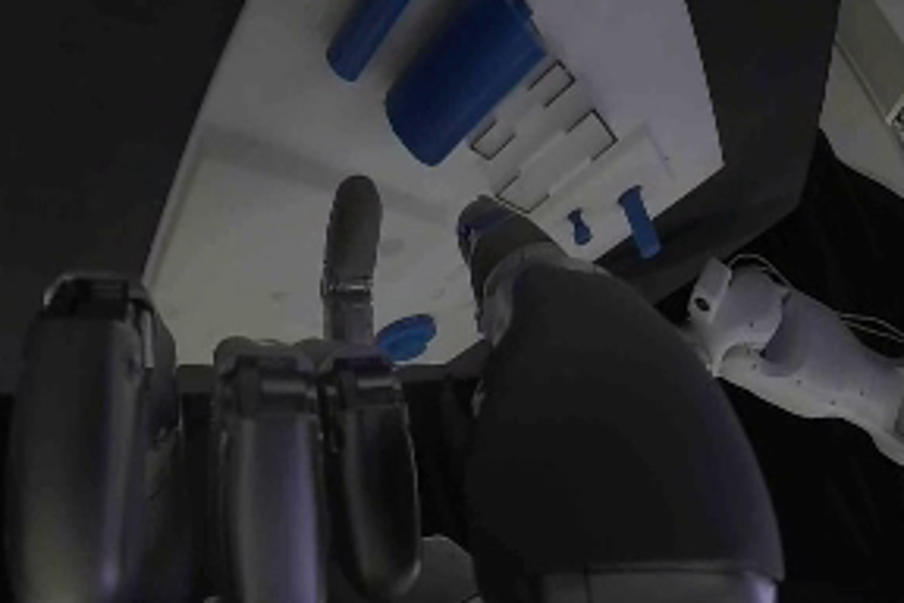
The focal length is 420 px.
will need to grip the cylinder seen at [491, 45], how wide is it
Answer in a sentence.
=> I'd say 1.2 inches.
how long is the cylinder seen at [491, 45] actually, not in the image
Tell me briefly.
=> Somewhere around 2.4 inches.
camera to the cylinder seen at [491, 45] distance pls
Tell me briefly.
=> Maybe 5.2 inches.
